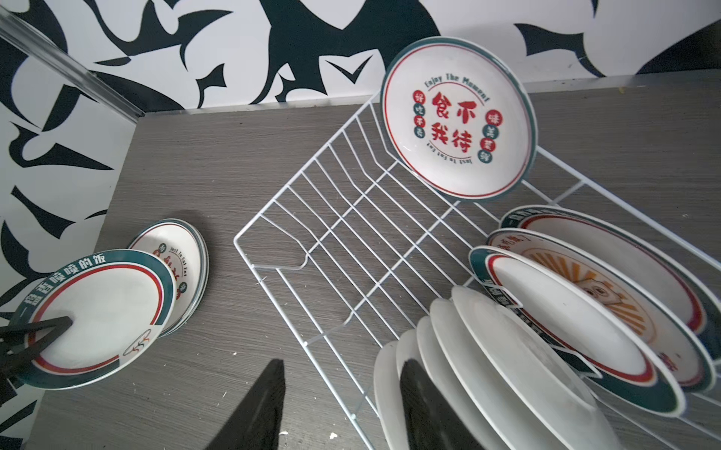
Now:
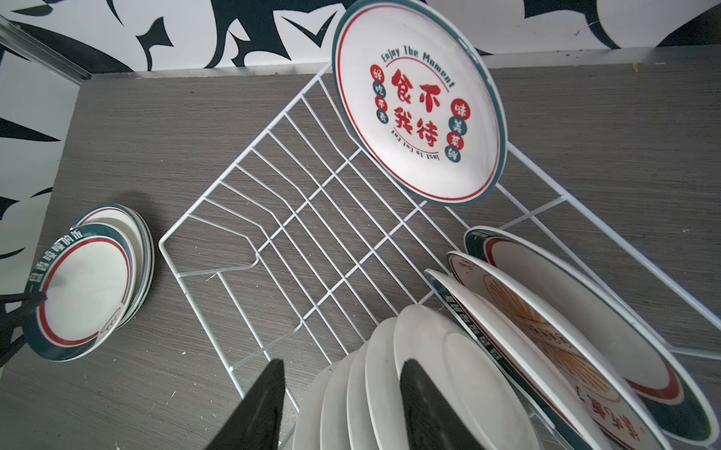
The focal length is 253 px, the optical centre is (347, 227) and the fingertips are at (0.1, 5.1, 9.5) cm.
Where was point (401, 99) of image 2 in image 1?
[439, 115]
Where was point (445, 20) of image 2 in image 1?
[487, 51]
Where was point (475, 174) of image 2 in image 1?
[506, 170]
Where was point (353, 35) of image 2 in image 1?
[403, 69]
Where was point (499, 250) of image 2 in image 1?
[538, 226]
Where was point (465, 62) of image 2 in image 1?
[502, 80]
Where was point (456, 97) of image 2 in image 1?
[491, 109]
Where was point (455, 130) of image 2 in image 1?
[488, 135]
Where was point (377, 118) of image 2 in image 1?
[415, 134]
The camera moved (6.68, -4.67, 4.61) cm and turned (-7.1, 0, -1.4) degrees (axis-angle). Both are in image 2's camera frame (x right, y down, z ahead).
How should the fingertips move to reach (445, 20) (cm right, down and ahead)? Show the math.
Match in image 1: (487, 51)
Lens distortion: small
With the camera's turn undone = (487, 51) rotated by (7.1, 0, 1.4) degrees = (506, 4)
Shift in x = 506 − 445 = 61 px
Pixels from centre = 506 − 347 = 159 px
Depth = (focal length × move right − pixels from centre × move ahead) ÷ shift = (253 × 6.68 − 159 × 4.61) ÷ 61 = (1690.04 − 732.99) ÷ 61 = 957.05 ÷ 61 = 15.7 cm
Right of the camera ≈ 6.1 cm
Down from the camera ≈ -12.0 cm
Offset = (right, down, depth) − fingertips = (6.1, -12.0, 15.7) − (0.1, 5.1, 9.5) = (6.0, -17.1, 6.2) cm
Would closing now pinch that exact spot? no
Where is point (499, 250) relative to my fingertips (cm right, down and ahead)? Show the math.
Match in image 1: (538, 226)
Lens distortion: small
With the camera's turn undone = (538, 226) rotated by (7.1, 0, 1.4) degrees = (540, 199)
Shift in y = 199 − 250 = -51 px
Pixels from centre = 199 − 227 = -28 px
Depth = (focal length × move down − pixels from centre × move ahead) ÷ shift = (253 × (-4.67) − (-28) × 4.61) ÷ (-51) = (-1181.51 − (-129.08)) ÷ (-51) = -1052.43 ÷ (-51) = 20.6 cm
Right of the camera = (x − centre x) × depth ÷ focal length = (499 − 347) × 20.6 ÷ 253 = 12.4 cm
Down from the camera = (y − centre y) × depth ÷ focal length = (250 − 227) × 20.6 ÷ 253 = 1.9 cm
Offset = (right, down, depth) − fingertips = (12.4, 1.9, 20.6) − (0.1, 5.1, 9.5) = (12.3, -3.2, 11.1) cm
Would closing now pinch that exact spot? no
